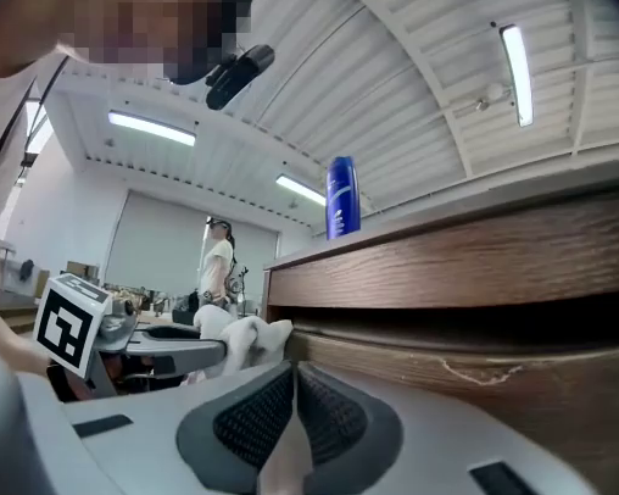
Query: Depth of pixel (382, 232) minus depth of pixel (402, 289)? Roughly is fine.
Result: The depth of pixel (382, 232) minus the depth of pixel (402, 289) comes out to 2 centimeters.
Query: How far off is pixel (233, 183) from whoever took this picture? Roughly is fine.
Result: Seen from the camera, pixel (233, 183) lies at a depth of 347 centimeters.
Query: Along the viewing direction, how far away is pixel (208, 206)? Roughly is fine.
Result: Looking through the camera, pixel (208, 206) is about 362 centimeters away.
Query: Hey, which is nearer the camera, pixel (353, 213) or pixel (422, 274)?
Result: When pixel (353, 213) and pixel (422, 274) are compared by distance to the camera, the closer is pixel (422, 274).
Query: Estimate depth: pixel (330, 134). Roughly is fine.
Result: Looking through the camera, pixel (330, 134) is about 241 centimeters away.
